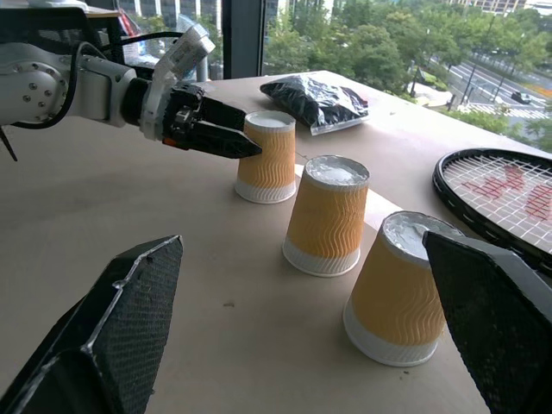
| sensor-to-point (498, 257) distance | 2.9 inches. |
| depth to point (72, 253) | 11.9 inches. |
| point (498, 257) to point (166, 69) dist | 12.6 inches. |
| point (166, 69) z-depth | 12.6 inches. |
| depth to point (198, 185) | 15.9 inches. |
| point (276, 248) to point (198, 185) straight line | 5.4 inches. |
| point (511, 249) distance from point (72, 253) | 15.9 inches. |
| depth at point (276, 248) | 12.7 inches. |
